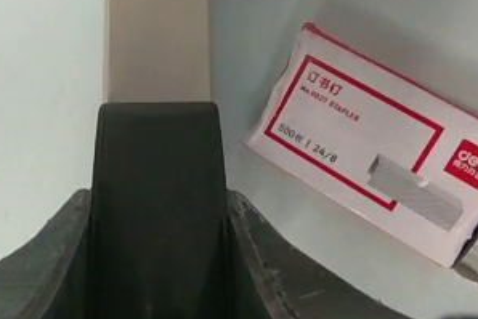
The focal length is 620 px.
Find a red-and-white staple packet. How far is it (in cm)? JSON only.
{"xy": [348, 125], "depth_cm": 17.2}
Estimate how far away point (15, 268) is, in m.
0.094
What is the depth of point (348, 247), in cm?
18.4
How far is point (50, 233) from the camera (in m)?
0.111
